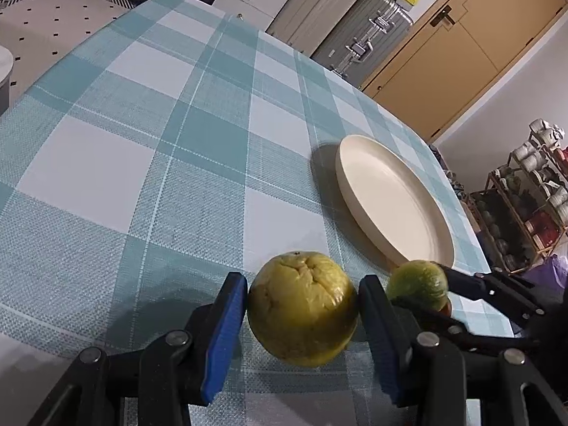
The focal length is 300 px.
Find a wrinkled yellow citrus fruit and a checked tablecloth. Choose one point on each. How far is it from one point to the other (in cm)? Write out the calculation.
Wrinkled yellow citrus fruit: at (302, 310), depth ≈ 10.2 cm
Checked tablecloth: at (139, 170), depth ≈ 20.3 cm
Offset in the image plane ≈ 13.8 cm
Depth offset = 20.3 - 10.2 = 10.1 cm
Straight-line distance = √(offset in the image plane² + depth offset²) = √(13.8² + 10.1²) = 17.1 cm
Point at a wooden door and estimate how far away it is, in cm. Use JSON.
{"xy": [472, 43], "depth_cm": 218.1}
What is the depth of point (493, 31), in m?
2.063
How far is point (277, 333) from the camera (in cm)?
10.2
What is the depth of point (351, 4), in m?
1.516
